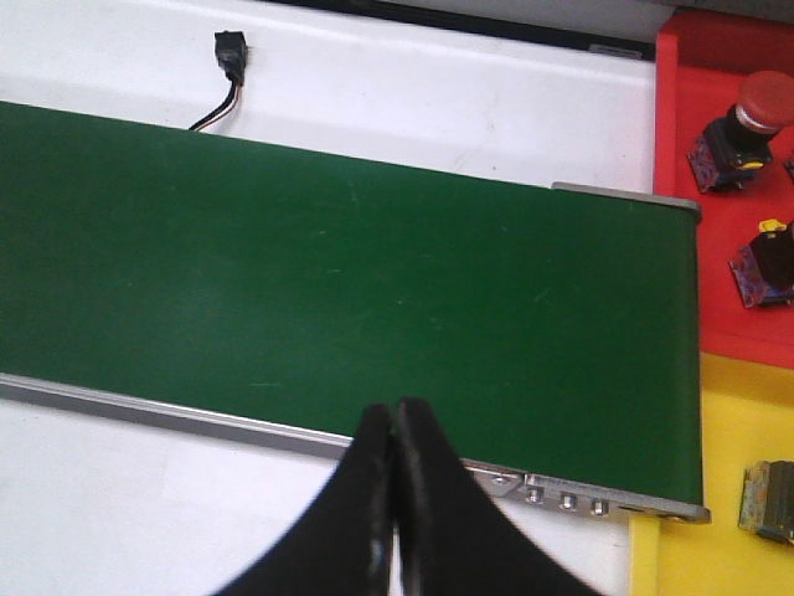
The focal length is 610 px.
> Suppose someone pokes the red-capped button located at x=767, y=90 so it slides right in the picture; does it go toward the centre or away from the centre of the frame?
Away from the centre.
> In a selfie-style mirrored version of this photo, is the red tray located at x=707, y=50 on the left side?
Yes.
